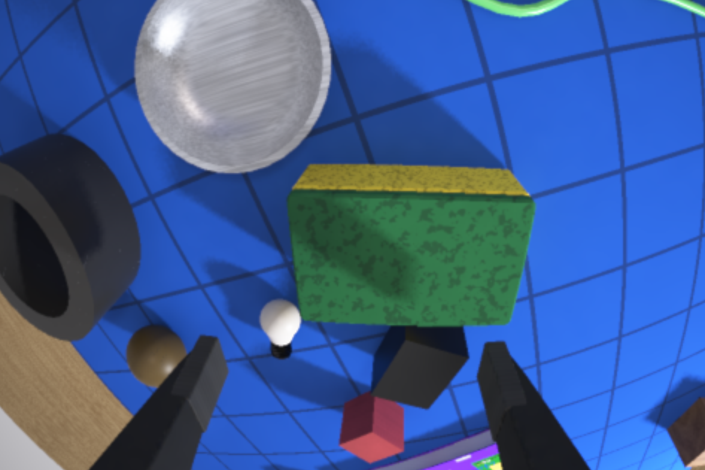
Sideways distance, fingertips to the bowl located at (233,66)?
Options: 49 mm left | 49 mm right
49 mm left
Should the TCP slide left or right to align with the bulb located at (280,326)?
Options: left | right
left
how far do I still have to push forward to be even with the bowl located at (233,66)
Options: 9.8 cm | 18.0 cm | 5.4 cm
5.4 cm
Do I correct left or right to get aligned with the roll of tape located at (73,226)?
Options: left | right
left
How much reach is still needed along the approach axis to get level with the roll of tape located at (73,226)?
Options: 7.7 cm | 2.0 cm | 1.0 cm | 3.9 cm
2.0 cm
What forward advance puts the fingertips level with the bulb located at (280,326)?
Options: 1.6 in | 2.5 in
1.6 in
